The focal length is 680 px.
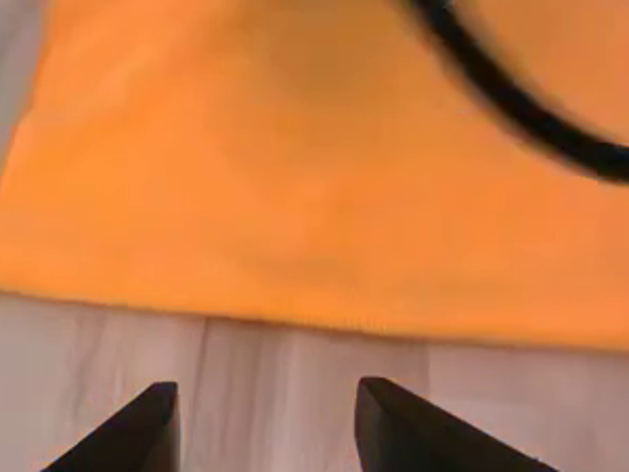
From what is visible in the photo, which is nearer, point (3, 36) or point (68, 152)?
point (68, 152)

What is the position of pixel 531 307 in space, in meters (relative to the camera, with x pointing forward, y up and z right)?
(0.210, -0.021, 0.062)

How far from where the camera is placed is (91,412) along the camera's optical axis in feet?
0.755

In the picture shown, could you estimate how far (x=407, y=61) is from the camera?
0.840 feet

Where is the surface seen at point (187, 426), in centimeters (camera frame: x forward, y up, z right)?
(22.0, -6.4, -4.2)

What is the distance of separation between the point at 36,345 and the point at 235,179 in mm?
100

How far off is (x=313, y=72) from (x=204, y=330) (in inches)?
4.18

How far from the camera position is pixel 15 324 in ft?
0.835

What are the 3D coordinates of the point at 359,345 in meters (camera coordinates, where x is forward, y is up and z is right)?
(0.218, -0.035, 0.014)

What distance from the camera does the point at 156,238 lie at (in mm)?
254

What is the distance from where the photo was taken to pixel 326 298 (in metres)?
0.226

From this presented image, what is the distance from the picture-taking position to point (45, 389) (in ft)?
0.784

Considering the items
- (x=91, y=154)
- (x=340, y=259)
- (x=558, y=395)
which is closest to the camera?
(x=558, y=395)

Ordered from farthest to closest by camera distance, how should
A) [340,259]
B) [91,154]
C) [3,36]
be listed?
[3,36] → [91,154] → [340,259]

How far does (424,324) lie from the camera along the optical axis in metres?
0.216

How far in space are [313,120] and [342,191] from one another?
3.3cm

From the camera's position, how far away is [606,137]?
0.226 meters

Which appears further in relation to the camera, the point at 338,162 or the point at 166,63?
the point at 166,63

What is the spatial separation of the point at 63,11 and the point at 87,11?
1.4cm

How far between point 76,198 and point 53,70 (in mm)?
74

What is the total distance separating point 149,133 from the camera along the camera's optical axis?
0.903 ft

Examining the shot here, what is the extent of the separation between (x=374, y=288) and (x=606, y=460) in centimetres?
8.0

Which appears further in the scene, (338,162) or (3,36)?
(3,36)
